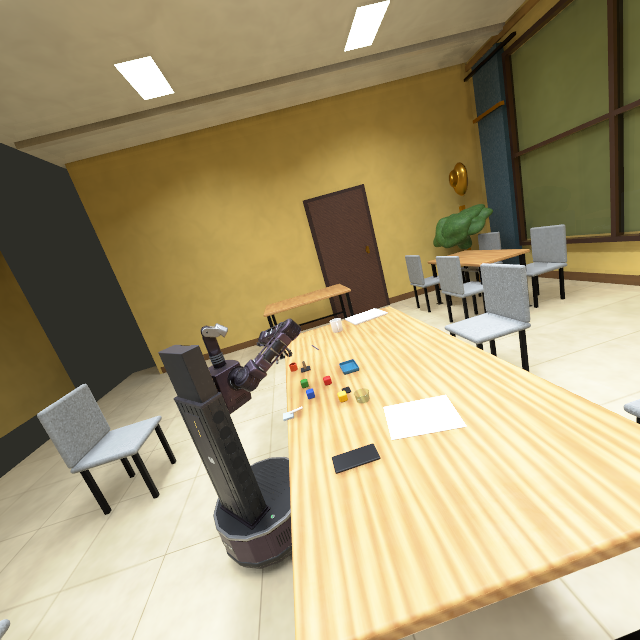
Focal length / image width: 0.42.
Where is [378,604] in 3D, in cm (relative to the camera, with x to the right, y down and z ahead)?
(11.5, 56.0, 56.4)

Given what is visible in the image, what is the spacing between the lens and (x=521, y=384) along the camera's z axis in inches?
42.32

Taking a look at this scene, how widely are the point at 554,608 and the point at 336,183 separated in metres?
5.169

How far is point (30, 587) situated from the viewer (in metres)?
1.691

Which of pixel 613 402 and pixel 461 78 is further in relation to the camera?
pixel 461 78

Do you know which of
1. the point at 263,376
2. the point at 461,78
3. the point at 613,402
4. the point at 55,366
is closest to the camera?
the point at 263,376

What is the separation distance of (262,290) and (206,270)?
3.284 ft

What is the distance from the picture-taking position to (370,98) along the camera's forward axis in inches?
184.54

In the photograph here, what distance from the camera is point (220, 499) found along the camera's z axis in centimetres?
152.3

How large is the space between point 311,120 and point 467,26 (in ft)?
7.714

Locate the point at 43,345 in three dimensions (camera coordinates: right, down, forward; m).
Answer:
(-5.258, 0.485, 5.448)

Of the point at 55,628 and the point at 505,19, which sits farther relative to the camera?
the point at 505,19

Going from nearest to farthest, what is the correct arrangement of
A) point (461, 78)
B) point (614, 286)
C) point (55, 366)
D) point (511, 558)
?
point (511, 558)
point (614, 286)
point (461, 78)
point (55, 366)

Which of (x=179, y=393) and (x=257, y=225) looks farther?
(x=257, y=225)

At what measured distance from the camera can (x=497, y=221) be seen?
4893mm

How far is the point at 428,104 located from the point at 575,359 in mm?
4672

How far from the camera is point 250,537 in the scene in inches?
52.62

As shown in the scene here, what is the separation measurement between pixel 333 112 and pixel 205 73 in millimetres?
2138

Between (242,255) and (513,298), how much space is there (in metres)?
4.061

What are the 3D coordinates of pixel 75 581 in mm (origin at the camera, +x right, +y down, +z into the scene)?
(-1406, 1503, 1647)

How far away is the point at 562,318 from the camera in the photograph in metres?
3.065

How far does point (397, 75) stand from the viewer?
4547 millimetres

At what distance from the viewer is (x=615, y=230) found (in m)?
3.294
